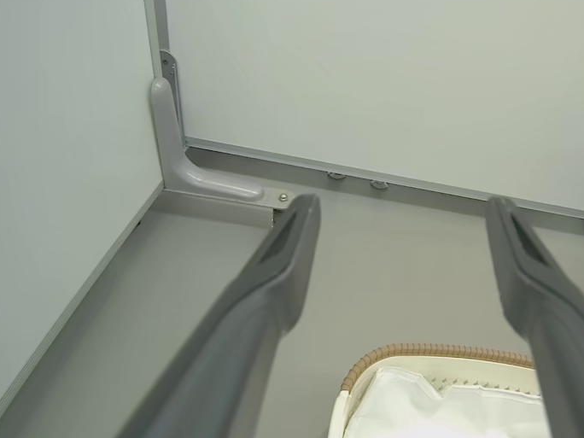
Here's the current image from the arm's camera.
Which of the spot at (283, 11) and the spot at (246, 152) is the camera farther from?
the spot at (246, 152)
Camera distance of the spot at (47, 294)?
0.511 metres
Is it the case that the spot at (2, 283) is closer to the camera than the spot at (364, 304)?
yes
